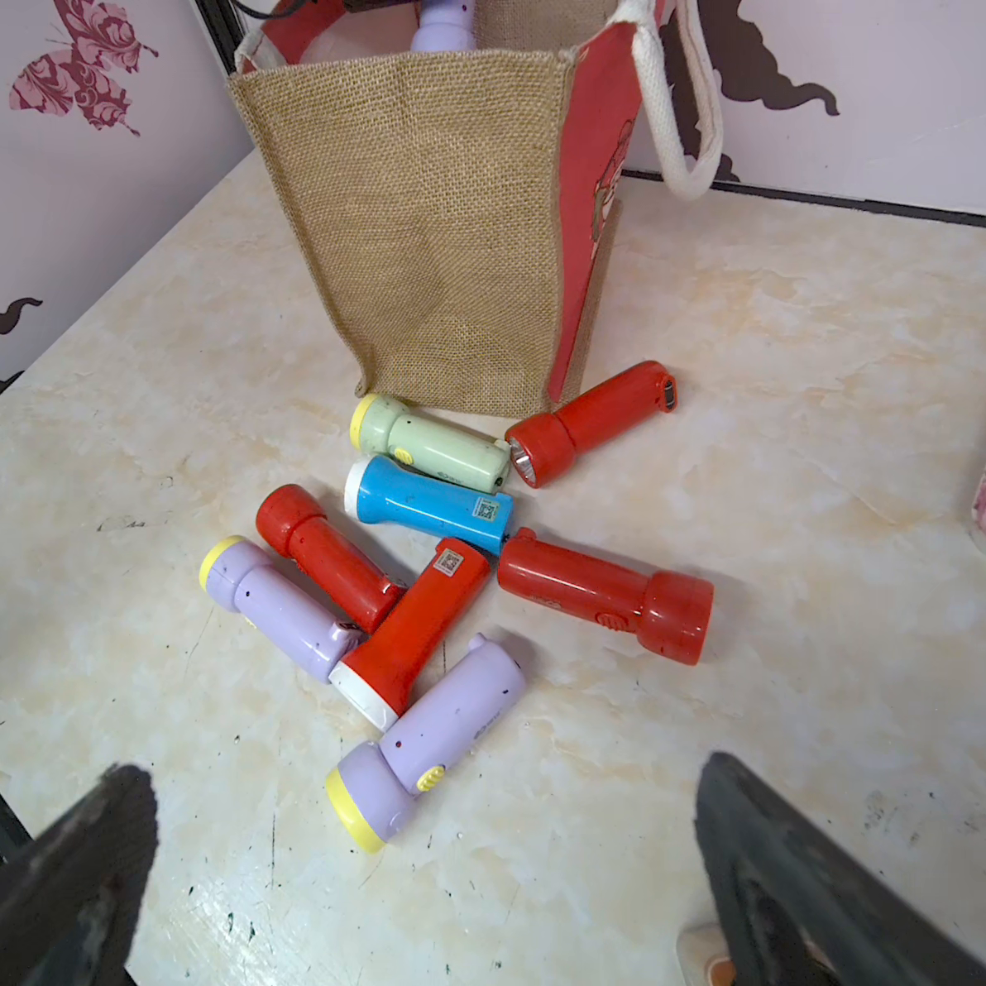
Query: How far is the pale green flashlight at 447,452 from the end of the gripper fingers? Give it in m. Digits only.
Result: 0.32
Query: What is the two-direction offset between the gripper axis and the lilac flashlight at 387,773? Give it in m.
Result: 0.02 left, 0.18 down
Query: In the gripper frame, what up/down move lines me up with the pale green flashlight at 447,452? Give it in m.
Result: 0.08 down
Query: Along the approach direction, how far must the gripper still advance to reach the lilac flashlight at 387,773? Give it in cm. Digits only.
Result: 14
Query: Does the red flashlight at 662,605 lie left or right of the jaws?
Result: right
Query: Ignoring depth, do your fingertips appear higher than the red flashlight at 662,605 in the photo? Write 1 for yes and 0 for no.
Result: 0
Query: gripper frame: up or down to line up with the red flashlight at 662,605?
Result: down
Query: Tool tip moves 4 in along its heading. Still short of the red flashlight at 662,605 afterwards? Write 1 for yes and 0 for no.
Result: 1
